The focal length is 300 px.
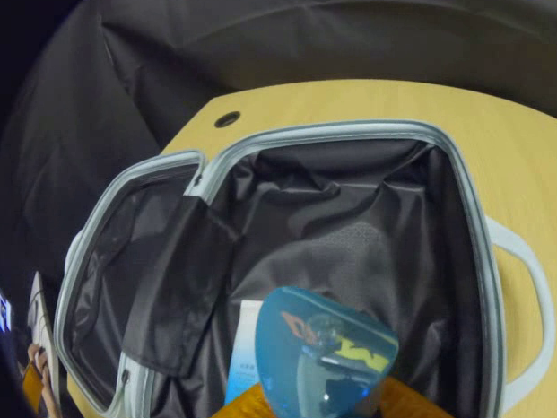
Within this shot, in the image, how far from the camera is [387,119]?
0.712 feet

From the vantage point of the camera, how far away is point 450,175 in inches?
7.48

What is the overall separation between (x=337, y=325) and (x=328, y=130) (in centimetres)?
20.0

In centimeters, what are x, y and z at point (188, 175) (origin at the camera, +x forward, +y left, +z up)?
(36.1, 11.9, 5.2)

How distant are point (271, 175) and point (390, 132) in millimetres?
130

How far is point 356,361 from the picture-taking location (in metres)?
0.07

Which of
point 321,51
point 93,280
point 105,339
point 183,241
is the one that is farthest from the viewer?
point 321,51

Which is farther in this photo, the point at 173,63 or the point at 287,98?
the point at 173,63

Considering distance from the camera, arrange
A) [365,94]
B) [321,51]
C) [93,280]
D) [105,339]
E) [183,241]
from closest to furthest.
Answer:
1. [183,241]
2. [105,339]
3. [93,280]
4. [365,94]
5. [321,51]

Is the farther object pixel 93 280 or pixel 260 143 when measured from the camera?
pixel 93 280

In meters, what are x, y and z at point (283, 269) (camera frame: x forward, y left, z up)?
(0.242, -0.004, -0.059)

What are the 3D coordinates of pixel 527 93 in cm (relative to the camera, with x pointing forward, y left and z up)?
(36.7, -48.3, 30.1)

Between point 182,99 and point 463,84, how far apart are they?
30.64 inches

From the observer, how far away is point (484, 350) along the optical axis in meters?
0.10

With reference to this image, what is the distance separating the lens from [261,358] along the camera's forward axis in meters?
0.08

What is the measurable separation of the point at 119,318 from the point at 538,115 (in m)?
0.73

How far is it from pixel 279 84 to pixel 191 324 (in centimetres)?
63.8

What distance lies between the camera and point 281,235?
0.27 m

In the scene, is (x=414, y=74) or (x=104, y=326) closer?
(x=104, y=326)

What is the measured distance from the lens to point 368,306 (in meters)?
0.20

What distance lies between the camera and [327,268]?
0.23 meters

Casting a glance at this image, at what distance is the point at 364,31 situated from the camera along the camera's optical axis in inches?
17.46

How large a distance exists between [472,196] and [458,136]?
23.0cm
